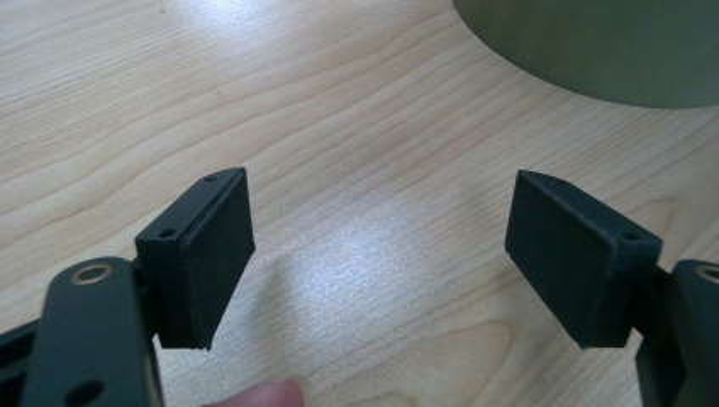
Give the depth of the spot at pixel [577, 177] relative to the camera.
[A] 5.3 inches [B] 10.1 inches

[A] 5.3 inches

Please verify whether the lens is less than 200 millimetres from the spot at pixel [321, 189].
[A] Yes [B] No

[A] Yes

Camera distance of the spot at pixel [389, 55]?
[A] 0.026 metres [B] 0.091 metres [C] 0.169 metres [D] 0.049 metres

[C] 0.169 metres

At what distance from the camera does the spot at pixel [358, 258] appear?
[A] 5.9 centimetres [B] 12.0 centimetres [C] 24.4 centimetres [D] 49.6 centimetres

[B] 12.0 centimetres

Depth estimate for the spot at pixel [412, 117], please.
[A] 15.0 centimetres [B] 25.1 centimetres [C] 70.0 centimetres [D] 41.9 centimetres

[A] 15.0 centimetres

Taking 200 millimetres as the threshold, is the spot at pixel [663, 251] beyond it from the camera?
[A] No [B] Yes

[A] No

